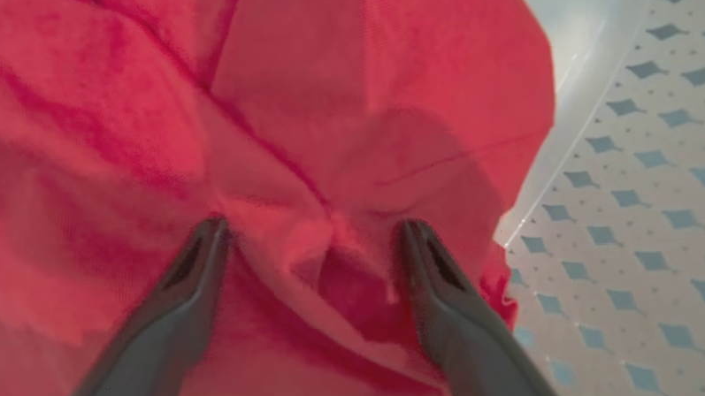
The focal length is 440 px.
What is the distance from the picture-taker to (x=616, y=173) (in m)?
0.140

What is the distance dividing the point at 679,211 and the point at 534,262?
4.3 cm

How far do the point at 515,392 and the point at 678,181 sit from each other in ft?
0.306

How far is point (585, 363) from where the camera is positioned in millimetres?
127

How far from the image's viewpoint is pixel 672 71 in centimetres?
13.3

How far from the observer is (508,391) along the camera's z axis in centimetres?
6.7

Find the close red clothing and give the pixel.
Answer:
(89, 126)

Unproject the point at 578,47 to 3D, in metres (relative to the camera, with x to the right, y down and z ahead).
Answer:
(0.074, -0.049, 0.150)

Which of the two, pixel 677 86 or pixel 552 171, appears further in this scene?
pixel 552 171

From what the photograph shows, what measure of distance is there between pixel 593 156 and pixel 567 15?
0.047 metres

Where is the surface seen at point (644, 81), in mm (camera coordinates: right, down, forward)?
(88, -35, 140)

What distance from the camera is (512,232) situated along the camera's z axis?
0.524ft

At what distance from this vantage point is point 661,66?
0.136 metres

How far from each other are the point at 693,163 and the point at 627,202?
1.9 centimetres

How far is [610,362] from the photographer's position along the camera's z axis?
0.399 feet

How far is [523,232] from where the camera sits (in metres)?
0.160
